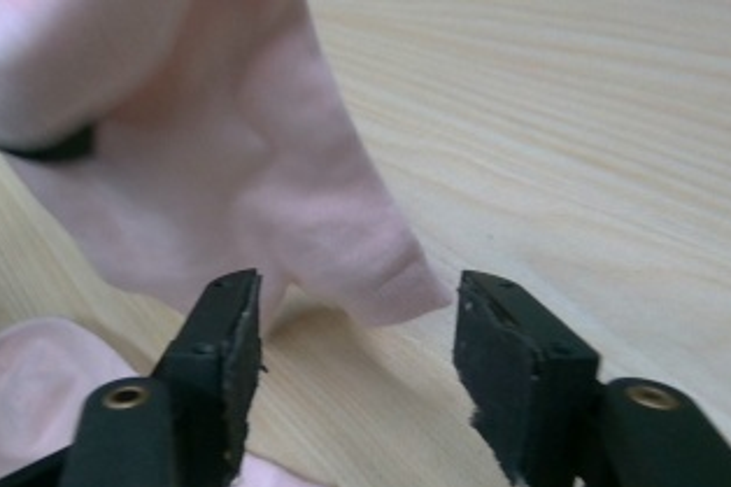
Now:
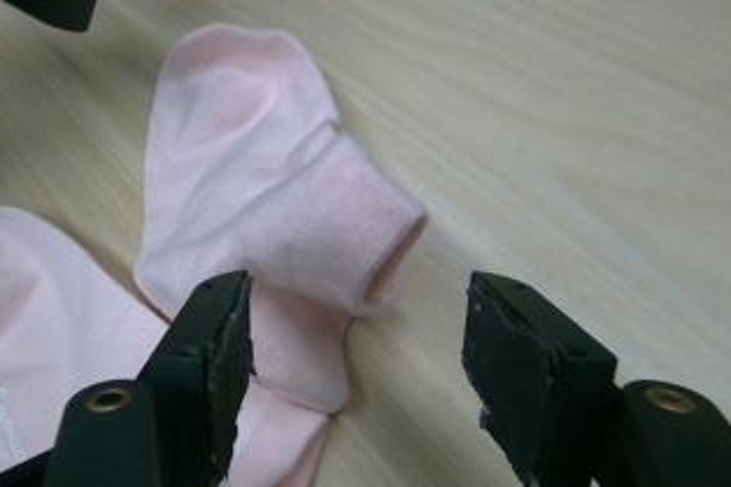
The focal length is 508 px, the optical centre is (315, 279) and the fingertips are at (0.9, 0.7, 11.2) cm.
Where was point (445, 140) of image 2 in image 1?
[422, 232]
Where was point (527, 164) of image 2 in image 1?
[494, 248]
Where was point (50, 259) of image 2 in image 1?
[85, 361]
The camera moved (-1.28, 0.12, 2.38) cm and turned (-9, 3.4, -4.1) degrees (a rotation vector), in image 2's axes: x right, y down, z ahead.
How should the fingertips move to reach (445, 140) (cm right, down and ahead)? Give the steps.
In image 1: (422, 232)
Lens distortion: small
Corrected for the turn = (422, 232) rotated by (9, -3.4, 4.1) degrees = (399, 158)
Parallax in x = 399 - 445 = -46 px
Pixels from centre = 399 - 315 = 84 px
Depth = (focal length * move right - pixels from centre * move ahead) / parallax = (508 * (-1.28) - 84 * 2.38) / (-46) = (-650.24 - 199.92) / (-46) = -850.16 / (-46) = 18.5 cm
Right of the camera = (x - centre x) * depth / focal length = (445 - 315) * 18.5 / 508 = 4.7 cm
Down from the camera = (y - centre y) * depth / focal length = (140 - 279) * 18.5 / 508 = -5.1 cm
From the fingertips = (right, down, depth) - fingertips = (4.7, -5.1, 18.5) - (0.9, 0.7, 11.2) = (3.8, -5.8, 7.3) cm
Between the fingers? no
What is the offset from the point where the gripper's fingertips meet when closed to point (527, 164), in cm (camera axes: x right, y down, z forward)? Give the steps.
In image 1: (494, 248)
Lens distortion: small
Corrected for the turn = (494, 248) rotated by (9, -3.4, 4.1) degrees = (469, 180)
Parallax in x = 469 - 527 = -58 px
Pixels from centre = 469 - 315 = 154 px
Depth = (focal length * move right - pixels from centre * move ahead) / parallax = (508 * (-1.28) - 154 * 2.38) / (-58) = (-650.24 - 366.52) / (-58) = -1016.76 / (-58) = 17.5 cm
Right of the camera = (x - centre x) * depth / focal length = (527 - 315) * 17.5 / 508 = 7.3 cm
Down from the camera = (y - centre y) * depth / focal length = (164 - 279) * 17.5 / 508 = -4.0 cm
From the fingertips = (right, down, depth) - fingertips = (7.3, -4.0, 17.5) - (0.9, 0.7, 11.2) = (6.4, -4.7, 6.3) cm
Between the fingers? no
